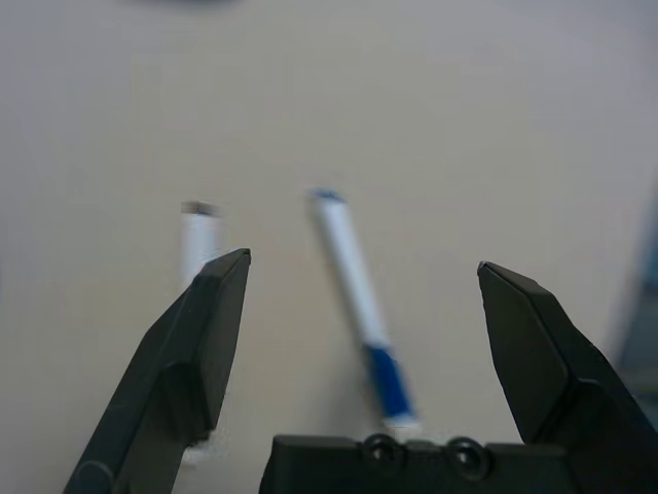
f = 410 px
How far apart are point <465, 35> and point <136, 328> in real space, point to point? Answer: around 220 millimeters
please estimate depth for point <253, 153> Answer: around 198 millimeters
What distance separates point <65, 426> from the camera? Answer: around 195 millimeters
For this image, determine the depth of point <465, 35>. Answer: around 204 millimeters
What's the camera's distance to point <488, 92>? Answer: around 204 millimeters
Give the depth of point <378, 124> relative to the camera. Answer: around 201 millimeters
I need the actual distance from point <488, 92> to point <65, 426>, not the on-screen one. Answer: around 267 millimeters
